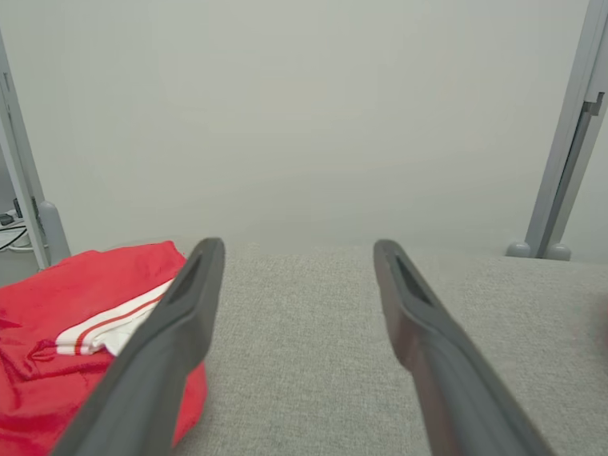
depth from camera for the surface at (565, 330)
Report lengths in centimetres. Digits only. 29.4
How far into the scene is the surface at (2, 63), counting from the camera in centimetres? Digits only. 71.5
The surface at (531, 206) and the surface at (506, 358): which is further from the camera? surface at (531, 206)
Farther one, the surface at (7, 295) or the surface at (341, 158)? surface at (341, 158)
what is distance of the surface at (234, 61) to the camera
Report lengths in centimetres. Digits only. 63.2
